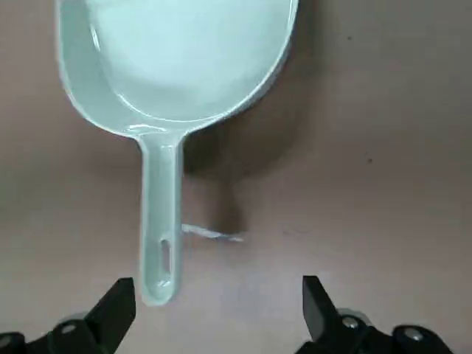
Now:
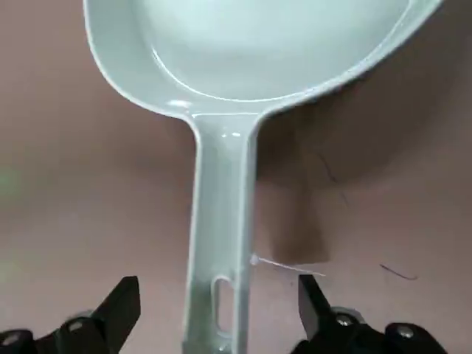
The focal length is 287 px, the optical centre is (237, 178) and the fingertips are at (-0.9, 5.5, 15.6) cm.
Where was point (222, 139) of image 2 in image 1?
[160, 150]
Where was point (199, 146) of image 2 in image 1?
[147, 154]
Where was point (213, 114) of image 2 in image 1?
[155, 133]
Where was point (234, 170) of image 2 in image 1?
[168, 171]
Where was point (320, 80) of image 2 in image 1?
[224, 107]
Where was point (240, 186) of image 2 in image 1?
[172, 181]
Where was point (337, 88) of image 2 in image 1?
[234, 114]
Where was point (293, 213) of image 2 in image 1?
[221, 198]
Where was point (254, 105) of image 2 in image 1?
[186, 124]
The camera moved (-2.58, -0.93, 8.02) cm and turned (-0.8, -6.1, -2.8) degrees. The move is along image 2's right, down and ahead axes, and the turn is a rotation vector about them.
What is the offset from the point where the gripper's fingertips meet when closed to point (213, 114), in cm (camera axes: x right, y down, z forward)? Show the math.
In image 1: (155, 133)
Lens distortion: small
Without the rotation = (155, 133) rotated by (0.8, 6.1, 2.8) degrees = (189, 127)
Shift in x = 189 − 213 = -24 px
Pixels from centre = 189 − 237 = -48 px
Depth = (focal length × move right − pixels from centre × move ahead) ÷ shift = (287 × (-2.58) − (-48) × 8.02) ÷ (-24) = (-740.46 − (-384.96)) ÷ (-24) = -355.5 ÷ (-24) = 14.8 cm
Right of the camera = (x − centre x) × depth ÷ focal length = (213 − 237) × 14.8 ÷ 287 = -1.2 cm
Down from the camera = (y − centre y) × depth ÷ focal length = (114 − 178) × 14.8 ÷ 287 = -3.3 cm
From the fingertips = (right, down, depth) − fingertips = (-1.2, -3.3, 14.8) − (-0.9, 5.5, 15.6) = (-0.3, -8.8, -0.8) cm
Between the fingers? no
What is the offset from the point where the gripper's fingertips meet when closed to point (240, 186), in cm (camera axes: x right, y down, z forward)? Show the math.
In image 1: (172, 181)
Lens distortion: small
Without the rotation = (172, 181) rotated by (0.8, 6.1, 2.8) degrees = (204, 175)
Shift in x = 204 − 240 = -36 px
Pixels from centre = 204 − 237 = -33 px
Depth = (focal length × move right − pixels from centre × move ahead) ÷ shift = (287 × (-2.58) − (-33) × 8.02) ÷ (-36) = (-740.46 − (-264.66)) ÷ (-36) = -475.8 ÷ (-36) = 13.2 cm
Right of the camera = (x − centre x) × depth ÷ focal length = (240 − 237) × 13.2 ÷ 287 = 0.1 cm
Down from the camera = (y − centre y) × depth ÷ focal length = (186 − 178) × 13.2 ÷ 287 = 0.4 cm
From the fingertips = (right, down, depth) − fingertips = (0.1, 0.4, 13.2) − (-0.9, 5.5, 15.6) = (1.0, -5.1, -2.4) cm
Between the fingers? no
